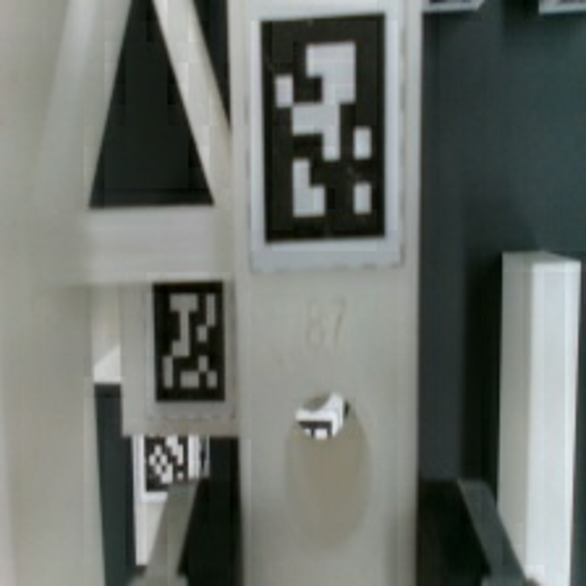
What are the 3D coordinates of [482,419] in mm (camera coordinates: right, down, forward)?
(97, 39, 217)

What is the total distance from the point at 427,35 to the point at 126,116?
15.3 cm

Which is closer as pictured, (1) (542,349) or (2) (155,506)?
(1) (542,349)

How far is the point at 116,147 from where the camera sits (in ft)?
0.702

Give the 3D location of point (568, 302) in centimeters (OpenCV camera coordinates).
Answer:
(11.9, 0.3, 18.1)

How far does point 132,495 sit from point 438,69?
205 mm

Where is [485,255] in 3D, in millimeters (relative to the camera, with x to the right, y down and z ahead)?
(96, -10, 211)

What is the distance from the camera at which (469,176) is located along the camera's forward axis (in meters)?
0.208

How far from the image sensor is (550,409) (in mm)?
185

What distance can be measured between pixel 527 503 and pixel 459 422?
3.8cm

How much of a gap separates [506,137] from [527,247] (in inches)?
1.30

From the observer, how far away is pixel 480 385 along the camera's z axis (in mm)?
216

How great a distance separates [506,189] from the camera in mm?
208

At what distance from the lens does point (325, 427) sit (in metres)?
0.213

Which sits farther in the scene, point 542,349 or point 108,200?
point 108,200

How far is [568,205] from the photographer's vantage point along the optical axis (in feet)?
0.682

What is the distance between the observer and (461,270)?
0.695 feet

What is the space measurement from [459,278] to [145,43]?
172 millimetres

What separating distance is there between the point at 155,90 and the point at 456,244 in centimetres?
15.9

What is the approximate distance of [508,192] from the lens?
20.8cm

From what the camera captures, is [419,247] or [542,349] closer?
[542,349]
